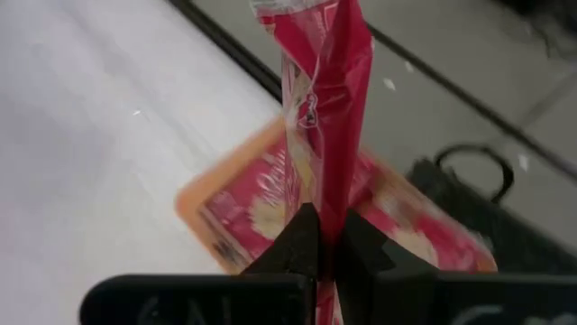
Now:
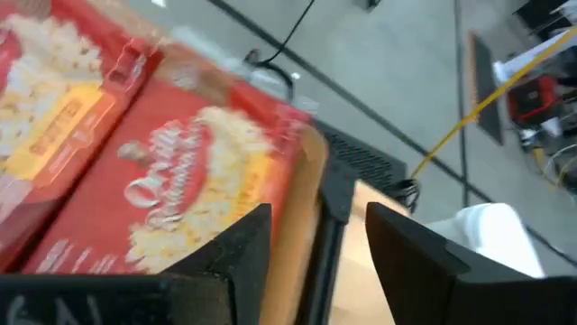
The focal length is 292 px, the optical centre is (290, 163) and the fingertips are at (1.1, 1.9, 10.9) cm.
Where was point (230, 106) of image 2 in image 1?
[414, 229]
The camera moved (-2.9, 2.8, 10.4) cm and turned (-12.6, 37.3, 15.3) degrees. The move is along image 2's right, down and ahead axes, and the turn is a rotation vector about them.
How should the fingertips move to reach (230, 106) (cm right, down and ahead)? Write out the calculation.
Same point in image 1: (414, 229)
Lens distortion: small
Without the rotation = (414, 229) rotated by (12.6, -37.3, -15.3) degrees = (220, 153)
Disparity in y = 153 - 106 = 47 px
Pixels from centre = 153 - 163 = -10 px
Depth = (focal length * move down - pixels from centre * move ahead) / disparity = (292 * 2.8 - (-10) * 10.4) / 47 = (817.6 - (-104)) / 47 = 921.6 / 47 = 19.6 cm
Right of the camera = (x - centre x) * depth / focal length = (230 - 290) * 19.6 / 292 = -4.0 cm
Down from the camera = (y - centre y) * depth / focal length = (106 - 163) * 19.6 / 292 = -3.8 cm
From the fingertips = (right, down, depth) - fingertips = (-4.0, -3.8, 19.6) - (1.1, 1.9, 10.9) = (-5.1, -5.7, 8.7) cm
Between the fingers? no
